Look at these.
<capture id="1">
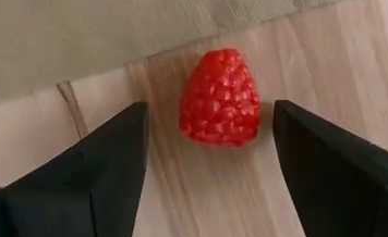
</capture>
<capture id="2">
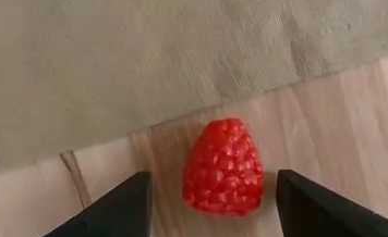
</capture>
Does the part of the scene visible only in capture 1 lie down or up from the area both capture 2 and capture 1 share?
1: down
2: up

1

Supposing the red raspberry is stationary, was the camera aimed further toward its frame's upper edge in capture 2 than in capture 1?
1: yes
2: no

1

